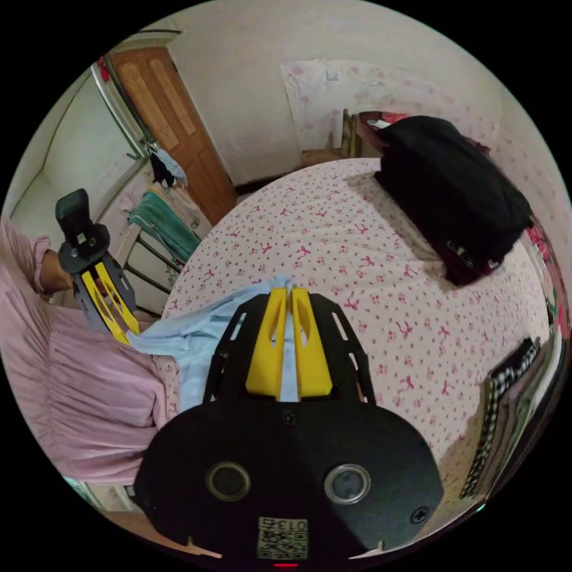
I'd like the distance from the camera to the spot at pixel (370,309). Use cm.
25.8 centimetres
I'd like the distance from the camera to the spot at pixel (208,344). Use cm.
27.1 centimetres
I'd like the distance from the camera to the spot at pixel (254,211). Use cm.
41.0 centimetres
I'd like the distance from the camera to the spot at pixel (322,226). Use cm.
34.5 centimetres
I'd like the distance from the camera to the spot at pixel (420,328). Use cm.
22.6 centimetres
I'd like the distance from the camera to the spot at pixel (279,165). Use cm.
149.0 centimetres
